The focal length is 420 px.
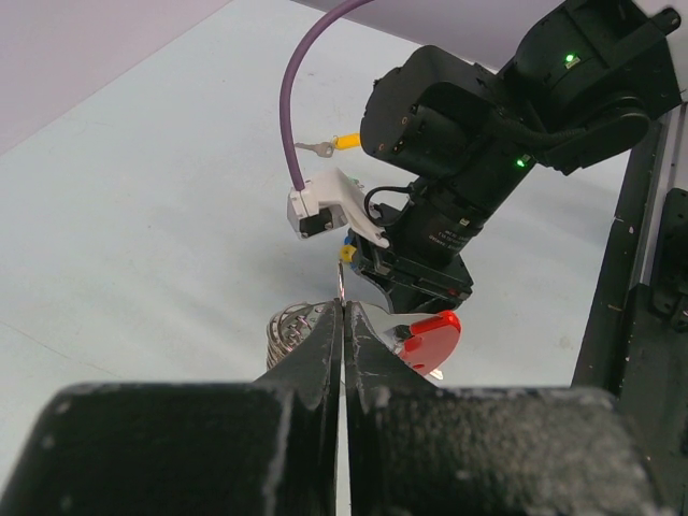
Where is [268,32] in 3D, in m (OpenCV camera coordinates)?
(-0.131, -0.376, 0.687)

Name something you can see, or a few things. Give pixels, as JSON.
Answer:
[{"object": "keyring", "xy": [288, 329]}]

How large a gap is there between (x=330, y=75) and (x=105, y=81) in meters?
0.32

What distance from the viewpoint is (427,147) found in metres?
0.25

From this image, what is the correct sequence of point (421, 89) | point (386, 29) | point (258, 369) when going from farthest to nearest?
point (386, 29)
point (258, 369)
point (421, 89)

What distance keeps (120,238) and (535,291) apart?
454 millimetres

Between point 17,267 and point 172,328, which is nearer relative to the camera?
point 172,328

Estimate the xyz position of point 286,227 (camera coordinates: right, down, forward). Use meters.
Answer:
(-0.069, -0.038, 0.477)

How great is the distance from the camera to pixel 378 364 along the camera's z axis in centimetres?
9.1

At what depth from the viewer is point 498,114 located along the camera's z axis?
0.778 feet

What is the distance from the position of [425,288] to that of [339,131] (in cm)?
31.7

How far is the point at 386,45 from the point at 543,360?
0.54 meters

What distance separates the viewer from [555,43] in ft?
0.77

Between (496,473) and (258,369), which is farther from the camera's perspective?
(258,369)

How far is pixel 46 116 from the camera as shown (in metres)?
0.54

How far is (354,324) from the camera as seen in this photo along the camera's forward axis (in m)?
0.12

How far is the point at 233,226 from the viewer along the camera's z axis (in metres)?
0.47

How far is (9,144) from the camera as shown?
1.694 feet
